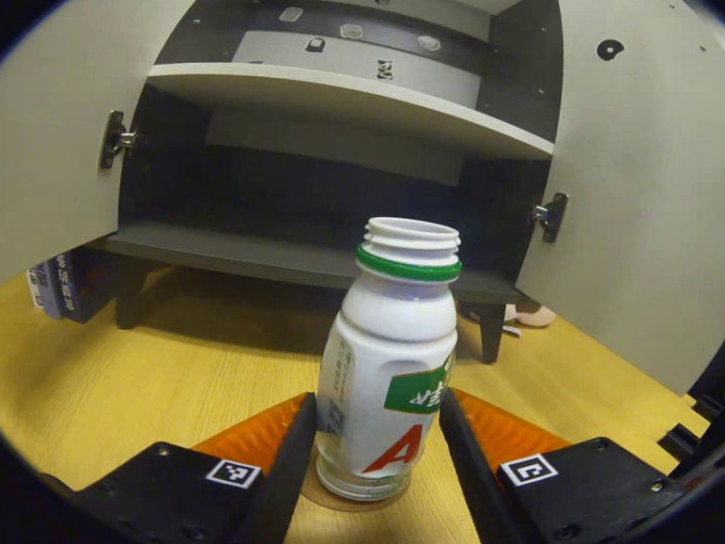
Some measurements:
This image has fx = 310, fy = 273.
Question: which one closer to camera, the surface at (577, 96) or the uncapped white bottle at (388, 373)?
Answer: The uncapped white bottle at (388, 373), I think.

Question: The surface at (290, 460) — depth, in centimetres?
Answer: Maybe 8.9 cm.

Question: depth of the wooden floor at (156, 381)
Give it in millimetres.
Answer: 231 mm from the camera.

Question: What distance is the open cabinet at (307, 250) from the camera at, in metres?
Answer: That's 0.328 m.

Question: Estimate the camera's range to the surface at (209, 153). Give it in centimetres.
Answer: It's about 42.4 cm away.

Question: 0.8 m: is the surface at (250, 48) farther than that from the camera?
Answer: No

